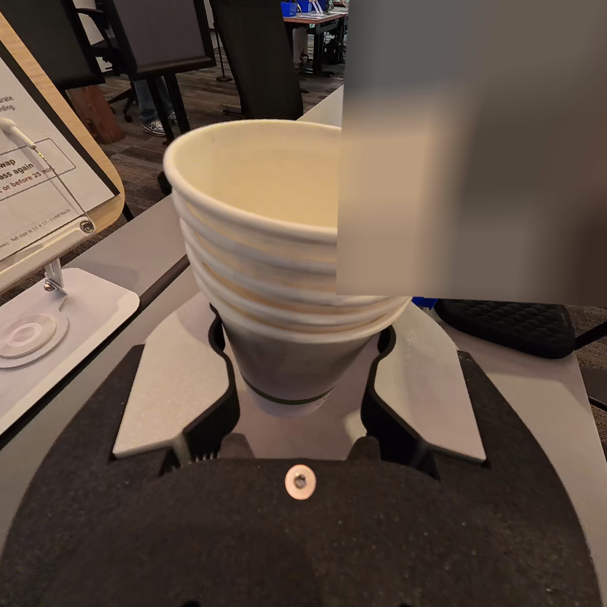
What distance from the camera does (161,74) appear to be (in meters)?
0.647

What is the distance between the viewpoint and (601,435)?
36.67 inches

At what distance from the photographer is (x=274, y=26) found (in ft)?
3.355

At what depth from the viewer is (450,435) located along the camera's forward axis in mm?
62

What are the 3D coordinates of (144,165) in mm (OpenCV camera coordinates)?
(-1338, -1160, 2136)

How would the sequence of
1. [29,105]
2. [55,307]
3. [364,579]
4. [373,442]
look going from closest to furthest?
1. [364,579]
2. [373,442]
3. [29,105]
4. [55,307]

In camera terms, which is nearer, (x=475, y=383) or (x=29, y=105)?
(x=475, y=383)

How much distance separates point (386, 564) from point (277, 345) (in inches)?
2.19

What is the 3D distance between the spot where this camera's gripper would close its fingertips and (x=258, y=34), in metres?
1.300

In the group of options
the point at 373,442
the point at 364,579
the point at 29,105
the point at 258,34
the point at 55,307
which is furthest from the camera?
the point at 258,34

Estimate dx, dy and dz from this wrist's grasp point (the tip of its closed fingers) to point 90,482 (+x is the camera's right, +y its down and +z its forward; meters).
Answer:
(-0.043, 0.044, -0.093)

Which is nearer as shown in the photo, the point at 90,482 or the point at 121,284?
the point at 90,482

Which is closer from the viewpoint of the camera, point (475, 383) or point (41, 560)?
point (41, 560)

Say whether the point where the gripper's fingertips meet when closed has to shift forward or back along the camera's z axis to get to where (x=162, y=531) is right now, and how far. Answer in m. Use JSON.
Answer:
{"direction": "back", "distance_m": 0.102}

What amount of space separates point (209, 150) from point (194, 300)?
0.193 feet

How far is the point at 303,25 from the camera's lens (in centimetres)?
324.0

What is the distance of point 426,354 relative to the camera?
8.6 centimetres

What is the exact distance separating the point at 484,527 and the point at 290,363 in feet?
0.204

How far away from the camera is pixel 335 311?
7.1 centimetres

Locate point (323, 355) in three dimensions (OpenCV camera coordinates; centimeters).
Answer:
(0.7, 1.8, 8.7)

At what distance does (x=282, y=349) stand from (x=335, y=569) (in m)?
0.054

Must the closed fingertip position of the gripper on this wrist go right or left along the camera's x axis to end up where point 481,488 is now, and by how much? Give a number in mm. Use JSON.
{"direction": "right", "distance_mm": 38}

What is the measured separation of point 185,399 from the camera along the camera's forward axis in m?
0.069

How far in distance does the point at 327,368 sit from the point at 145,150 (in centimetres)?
300.5

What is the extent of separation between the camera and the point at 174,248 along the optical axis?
0.451m

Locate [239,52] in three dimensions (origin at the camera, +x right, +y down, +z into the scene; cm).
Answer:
(-22.5, -88.0, 89.4)

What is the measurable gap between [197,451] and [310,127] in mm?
128
